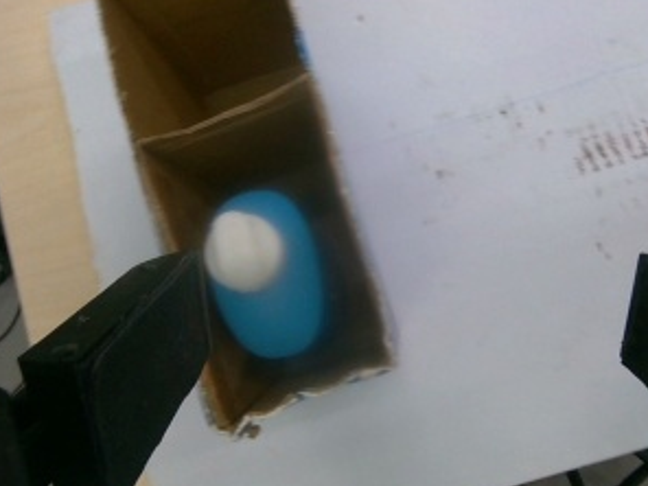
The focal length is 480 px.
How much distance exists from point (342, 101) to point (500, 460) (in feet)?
1.061

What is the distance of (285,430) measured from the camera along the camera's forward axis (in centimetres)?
39.4

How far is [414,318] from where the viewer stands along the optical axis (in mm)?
385

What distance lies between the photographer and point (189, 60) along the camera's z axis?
36.3 cm

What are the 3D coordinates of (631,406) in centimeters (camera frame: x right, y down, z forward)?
(24.5, 13.0, 35.7)

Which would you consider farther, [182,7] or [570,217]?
[570,217]

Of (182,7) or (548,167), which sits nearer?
(182,7)

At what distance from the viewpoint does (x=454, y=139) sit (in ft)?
1.286

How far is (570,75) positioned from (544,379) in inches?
10.03

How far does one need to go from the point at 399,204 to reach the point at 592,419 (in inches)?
9.11

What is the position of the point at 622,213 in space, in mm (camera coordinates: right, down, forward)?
(245, -24, 368)

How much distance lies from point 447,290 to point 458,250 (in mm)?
34

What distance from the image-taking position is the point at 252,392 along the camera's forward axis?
0.906ft

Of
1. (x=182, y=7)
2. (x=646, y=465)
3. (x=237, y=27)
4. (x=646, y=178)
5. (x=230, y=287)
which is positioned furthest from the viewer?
(x=646, y=465)

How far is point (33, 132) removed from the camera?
46.0 cm

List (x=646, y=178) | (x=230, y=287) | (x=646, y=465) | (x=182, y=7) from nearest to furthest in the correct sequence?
1. (x=230, y=287)
2. (x=182, y=7)
3. (x=646, y=178)
4. (x=646, y=465)

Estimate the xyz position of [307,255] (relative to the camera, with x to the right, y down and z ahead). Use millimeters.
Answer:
(-7, 6, 229)

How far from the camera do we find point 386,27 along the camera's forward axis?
1.342 ft

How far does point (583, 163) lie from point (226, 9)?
0.299 metres

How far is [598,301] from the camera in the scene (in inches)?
14.42

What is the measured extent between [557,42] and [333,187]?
0.228 meters

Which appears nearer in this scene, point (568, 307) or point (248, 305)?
point (248, 305)

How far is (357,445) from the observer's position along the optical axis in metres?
0.384
